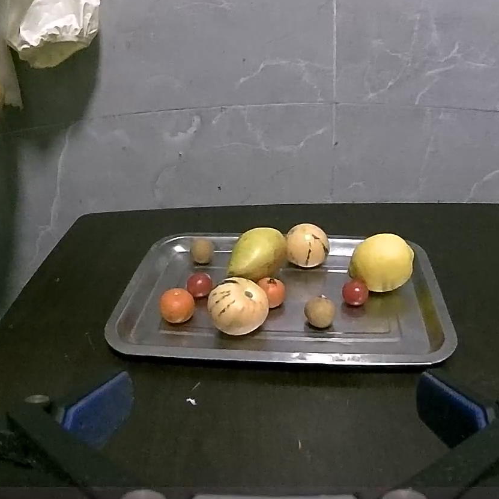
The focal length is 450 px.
Operator: In the image, does the green pear appear up or down from the white bag at (42, 5)?
Robot: down
Operator: What horizontal direction, left or right, takes the yellow lemon to the green pear in this picture?
Robot: left
Operator: Which way does the yellow lemon have to go in the picture to reach the metal tray at (427, 347)? Up or down?
Robot: down
